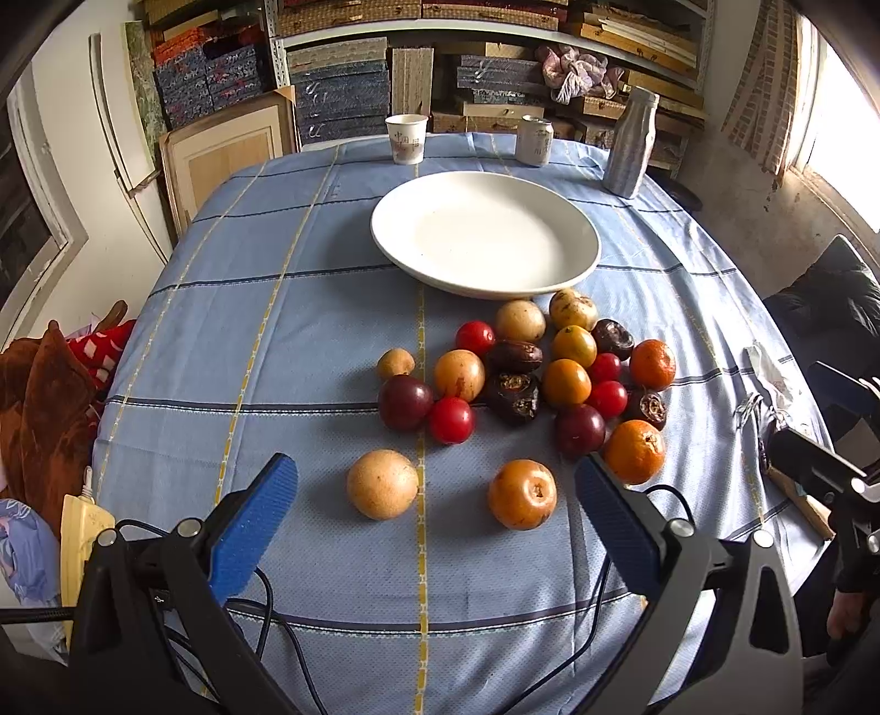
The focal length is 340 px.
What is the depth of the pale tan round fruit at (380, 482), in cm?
21.1
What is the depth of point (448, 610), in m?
0.17
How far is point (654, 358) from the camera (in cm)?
23.8
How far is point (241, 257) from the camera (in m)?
0.36
